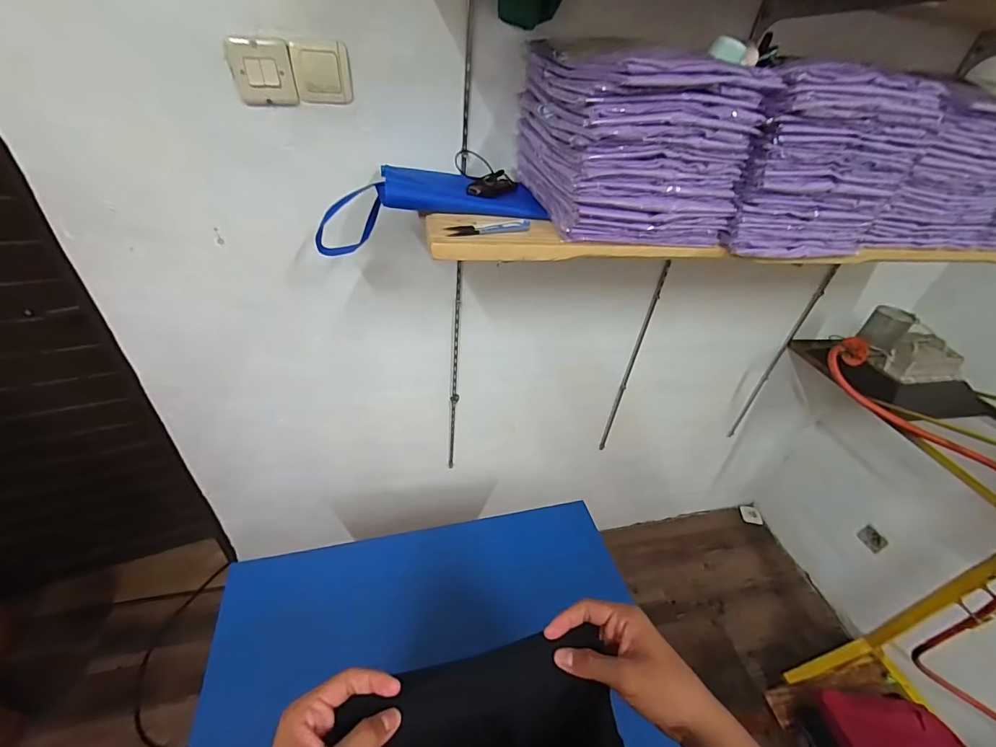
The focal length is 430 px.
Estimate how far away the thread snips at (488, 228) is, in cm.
57.9
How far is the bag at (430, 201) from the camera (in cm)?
67.8
